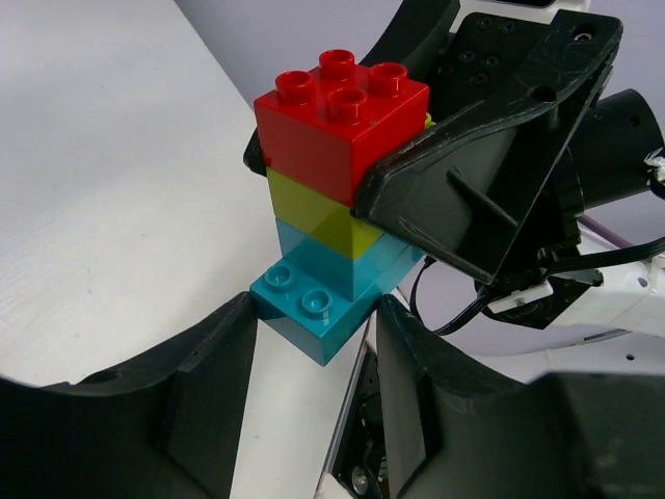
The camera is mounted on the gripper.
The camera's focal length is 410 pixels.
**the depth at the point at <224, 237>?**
about 45.4 cm

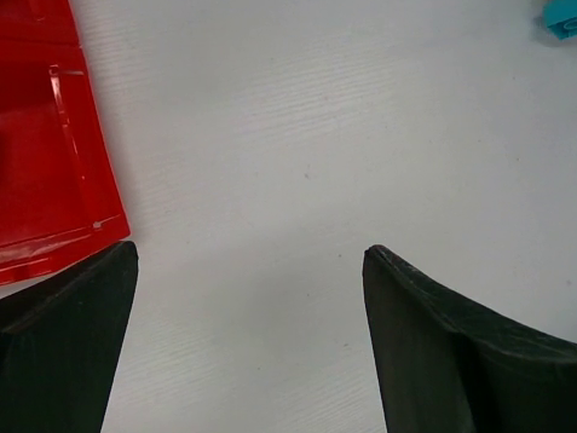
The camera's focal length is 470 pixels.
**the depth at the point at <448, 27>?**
about 38.0 cm

